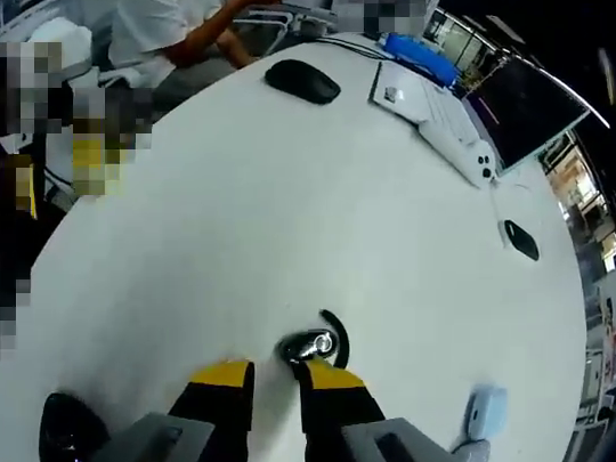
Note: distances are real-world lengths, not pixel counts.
Give an estimate of the distance between the spot at (264, 296) and the spot at (371, 403). -> 9.4 cm.
Please compute the straight-line distance between the spot at (248, 347) and the spot at (408, 333). -> 11.5 cm.
Which is the more distant of the spot at (308, 364) and the spot at (317, 332)? -> The spot at (317, 332).
which one closer to camera, the spot at (371, 403) or the spot at (465, 213)? -> The spot at (371, 403).
Of the two, the spot at (408, 333) and the spot at (248, 347), which one is farther back? -> The spot at (408, 333).
